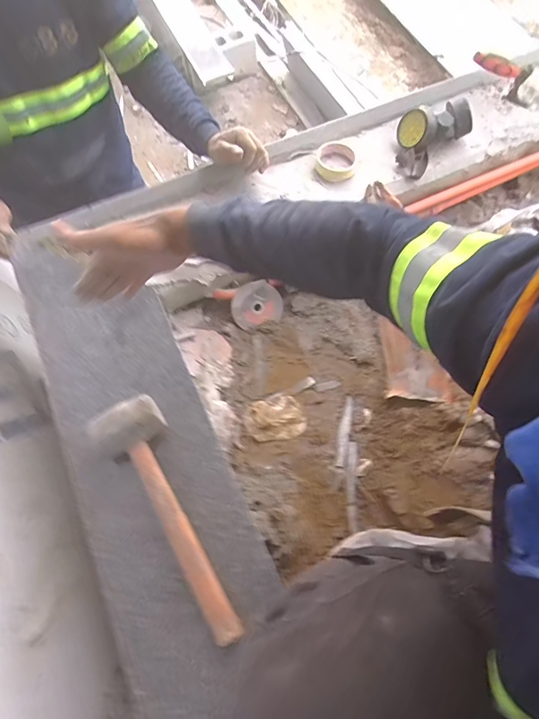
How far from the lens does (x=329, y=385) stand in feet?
2.667

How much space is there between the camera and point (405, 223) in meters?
0.346

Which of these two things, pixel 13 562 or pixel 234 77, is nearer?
pixel 13 562

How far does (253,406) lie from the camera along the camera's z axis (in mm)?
783

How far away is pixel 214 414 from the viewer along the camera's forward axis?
0.743m

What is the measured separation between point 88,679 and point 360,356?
0.745 m

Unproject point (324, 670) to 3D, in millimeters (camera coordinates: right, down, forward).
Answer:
(41, 230, 299)

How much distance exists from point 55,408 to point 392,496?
57.0 centimetres

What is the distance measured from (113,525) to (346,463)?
0.409 metres

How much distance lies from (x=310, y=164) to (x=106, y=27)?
0.454 meters

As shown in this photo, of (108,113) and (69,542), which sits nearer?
(69,542)

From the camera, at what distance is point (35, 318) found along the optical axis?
682 millimetres

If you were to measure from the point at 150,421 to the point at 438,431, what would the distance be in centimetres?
48.0

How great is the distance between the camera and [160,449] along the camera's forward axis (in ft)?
1.941

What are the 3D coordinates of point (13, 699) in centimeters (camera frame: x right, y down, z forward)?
(-34.1, 45.2, 53.9)

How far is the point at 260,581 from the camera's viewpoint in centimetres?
53.3

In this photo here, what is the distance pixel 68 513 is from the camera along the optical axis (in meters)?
0.823

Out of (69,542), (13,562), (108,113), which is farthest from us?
(108,113)

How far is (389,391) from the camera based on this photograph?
780 mm

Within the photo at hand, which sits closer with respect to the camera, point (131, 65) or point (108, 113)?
point (131, 65)

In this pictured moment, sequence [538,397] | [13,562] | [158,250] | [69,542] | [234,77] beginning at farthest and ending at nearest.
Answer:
[234,77]
[69,542]
[13,562]
[158,250]
[538,397]

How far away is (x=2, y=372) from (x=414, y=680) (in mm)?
929

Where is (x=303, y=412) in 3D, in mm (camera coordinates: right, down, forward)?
(67, 102, 785)
